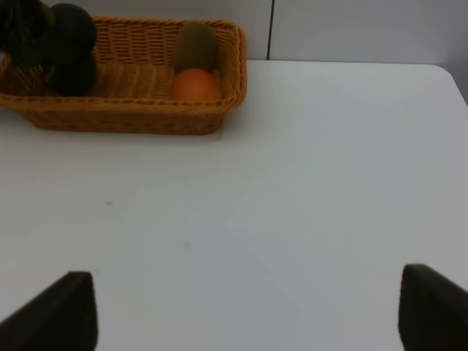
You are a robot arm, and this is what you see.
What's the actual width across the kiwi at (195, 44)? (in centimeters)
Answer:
About 5.5 centimeters.
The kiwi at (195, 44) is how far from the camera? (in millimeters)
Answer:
About 600 millimeters.
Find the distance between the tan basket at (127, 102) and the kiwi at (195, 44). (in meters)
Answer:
About 0.142 meters.
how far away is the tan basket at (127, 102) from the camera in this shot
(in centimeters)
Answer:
About 51.8 centimeters.
